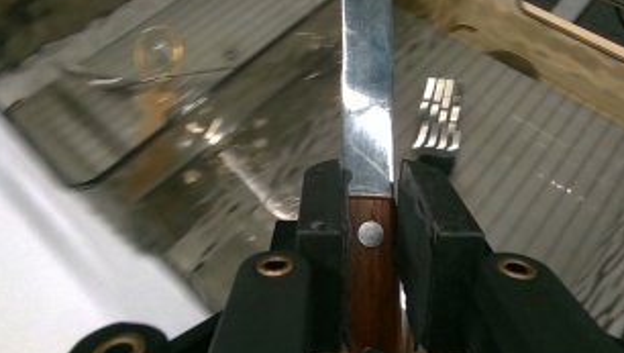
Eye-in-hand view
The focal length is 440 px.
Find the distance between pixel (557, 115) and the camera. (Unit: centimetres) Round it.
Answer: approx. 27 centimetres
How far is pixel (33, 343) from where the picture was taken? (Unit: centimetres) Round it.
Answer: approx. 21 centimetres
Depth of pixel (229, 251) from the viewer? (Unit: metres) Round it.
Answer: approx. 0.23 metres
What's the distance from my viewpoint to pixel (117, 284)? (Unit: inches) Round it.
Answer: approx. 9 inches
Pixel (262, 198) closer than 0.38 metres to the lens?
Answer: yes
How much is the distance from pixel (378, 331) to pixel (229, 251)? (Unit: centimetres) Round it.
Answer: approx. 16 centimetres
